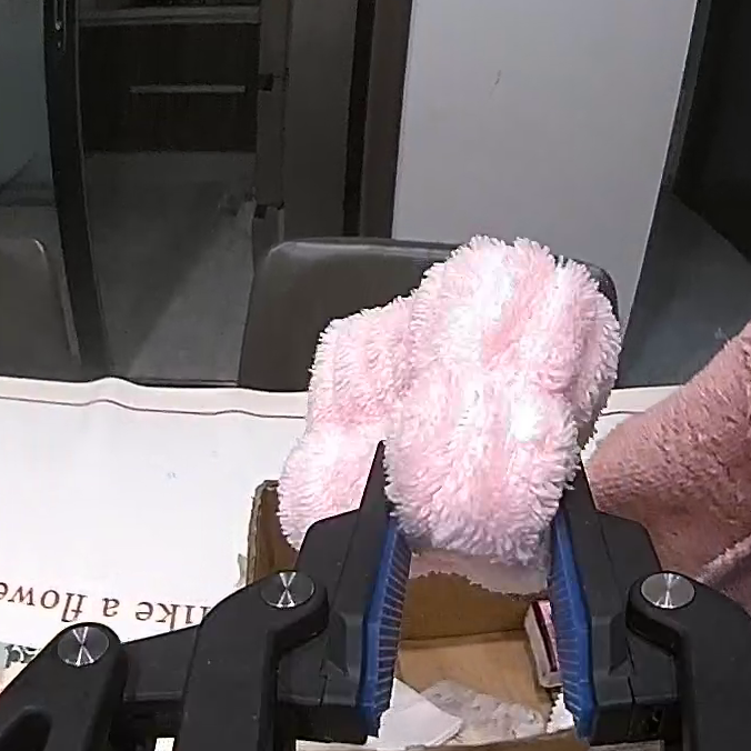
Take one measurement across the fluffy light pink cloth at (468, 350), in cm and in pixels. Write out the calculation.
Physical size ≈ 4.9 cm
Edges: (412, 547), (500, 241)
Apparent size = sqrt((500 - 412)^2 + (547 - 241)^2) = 318 px
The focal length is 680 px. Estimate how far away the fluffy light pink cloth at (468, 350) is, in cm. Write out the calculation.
Depth = focal length * physical size / apparent size = 680 * 4.9 / 318 = 10.5 cm
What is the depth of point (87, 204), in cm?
142.4
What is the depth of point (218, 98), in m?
2.999
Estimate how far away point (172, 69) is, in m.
2.905
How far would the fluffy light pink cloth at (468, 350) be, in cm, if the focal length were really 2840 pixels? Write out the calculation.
Depth = focal length * physical size / apparent size = 2840 * 4.9 / 318 = 43.8 cm
